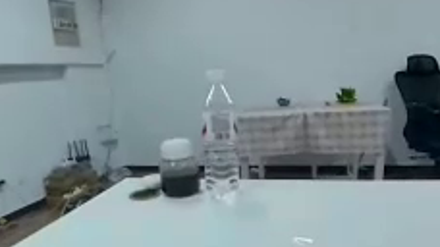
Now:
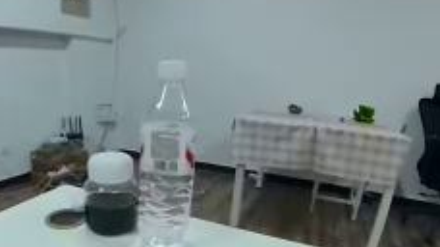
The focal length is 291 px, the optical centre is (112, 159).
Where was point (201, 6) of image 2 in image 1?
[182, 22]
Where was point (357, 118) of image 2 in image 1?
[341, 100]
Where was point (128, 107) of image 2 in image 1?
[126, 125]
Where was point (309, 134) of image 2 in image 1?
[300, 120]
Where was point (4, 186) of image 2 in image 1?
[23, 213]
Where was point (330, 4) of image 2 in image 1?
[299, 2]
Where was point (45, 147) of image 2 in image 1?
[56, 172]
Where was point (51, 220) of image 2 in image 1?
[134, 198]
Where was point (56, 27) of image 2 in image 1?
[52, 59]
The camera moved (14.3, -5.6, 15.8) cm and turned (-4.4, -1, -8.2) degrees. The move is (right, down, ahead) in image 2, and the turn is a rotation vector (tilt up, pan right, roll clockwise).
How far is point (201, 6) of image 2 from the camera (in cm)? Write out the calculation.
Same point in image 1: (182, 22)
Lens distortion: too large to triangulate
Depth by eye ≈ 269.8 cm
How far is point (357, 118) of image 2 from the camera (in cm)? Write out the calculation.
Same point in image 1: (341, 100)
Lens distortion: too large to triangulate
Depth by eye ≈ 165.2 cm
